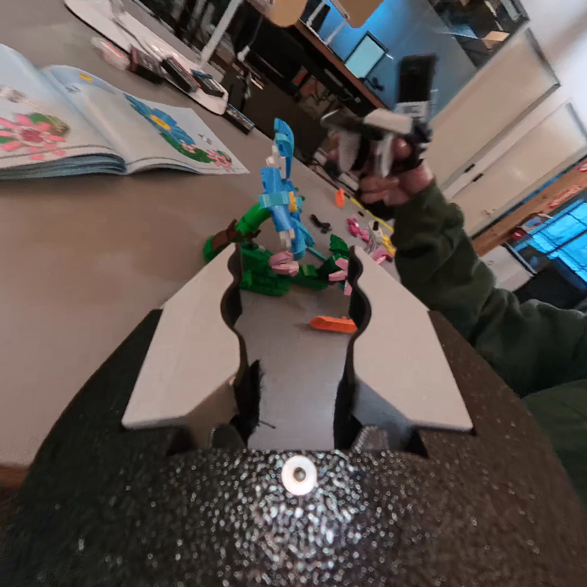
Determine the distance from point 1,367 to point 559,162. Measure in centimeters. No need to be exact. Roughly 613 centimeters.
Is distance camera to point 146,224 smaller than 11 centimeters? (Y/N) N.
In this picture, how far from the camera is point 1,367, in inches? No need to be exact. Roughly 5 inches.
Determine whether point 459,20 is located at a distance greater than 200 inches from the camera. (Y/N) N.
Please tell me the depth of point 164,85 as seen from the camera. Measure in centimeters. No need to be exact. Roughly 40 centimeters.
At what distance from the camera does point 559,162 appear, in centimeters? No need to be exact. Roughly 416 centimeters.
